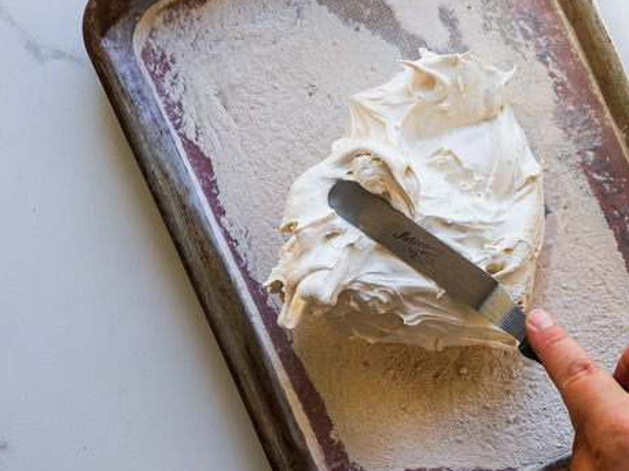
**Question:** will need to grip the white marshmallow mixture, how wide is it
**Answer:** approx. 11.3 centimetres

**Question:** Give the depth of the white marshmallow mixture relative to the camera.
**Answer:** approx. 47.0 centimetres

**Question:** How far from the white marshmallow mixture at column 429, row 183 is the offset spatula at column 430, row 257?
**Answer:** approx. 3.8 centimetres

